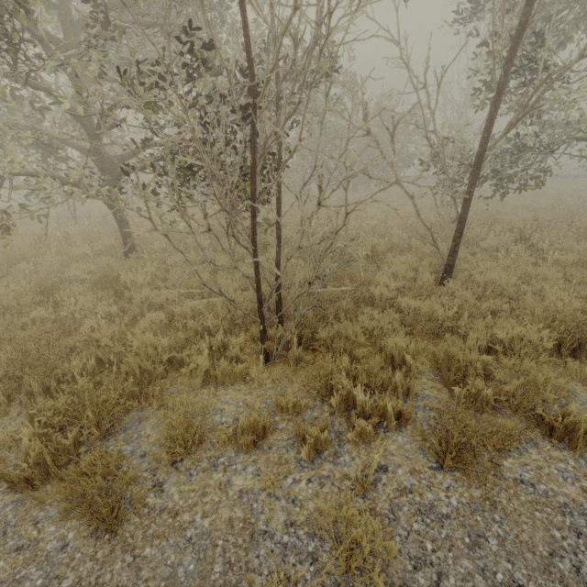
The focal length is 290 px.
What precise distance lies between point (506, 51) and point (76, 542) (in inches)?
406

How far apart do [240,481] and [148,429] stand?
118 centimetres

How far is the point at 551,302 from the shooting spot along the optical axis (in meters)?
4.80

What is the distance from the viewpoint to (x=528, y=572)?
2.01 m

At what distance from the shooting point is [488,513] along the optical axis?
7.67 ft

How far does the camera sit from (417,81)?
6.21 metres

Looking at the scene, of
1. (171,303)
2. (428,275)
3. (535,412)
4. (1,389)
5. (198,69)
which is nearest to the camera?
(535,412)

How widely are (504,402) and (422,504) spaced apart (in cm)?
157

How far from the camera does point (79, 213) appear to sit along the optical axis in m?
13.1

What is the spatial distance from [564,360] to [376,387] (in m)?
2.63

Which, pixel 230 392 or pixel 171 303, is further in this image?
pixel 171 303

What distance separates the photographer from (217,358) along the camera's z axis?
14.4 feet

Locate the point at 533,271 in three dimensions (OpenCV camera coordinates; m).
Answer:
(5.09, -0.46, 6.23)

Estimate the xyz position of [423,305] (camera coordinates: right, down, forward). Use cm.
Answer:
(211, 20, 478)

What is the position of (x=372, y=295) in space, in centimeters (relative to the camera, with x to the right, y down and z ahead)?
(156, 5, 577)

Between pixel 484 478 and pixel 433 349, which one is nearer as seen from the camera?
pixel 484 478

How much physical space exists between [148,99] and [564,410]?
202 inches

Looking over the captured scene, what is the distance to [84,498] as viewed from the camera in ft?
6.80

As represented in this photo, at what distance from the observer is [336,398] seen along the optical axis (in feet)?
10.4

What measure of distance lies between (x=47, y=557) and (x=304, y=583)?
6.03 feet

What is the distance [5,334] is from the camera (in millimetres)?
3668

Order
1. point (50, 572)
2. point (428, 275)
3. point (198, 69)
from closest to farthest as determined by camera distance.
point (50, 572), point (198, 69), point (428, 275)

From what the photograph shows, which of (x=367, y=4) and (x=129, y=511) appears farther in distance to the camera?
(x=367, y=4)
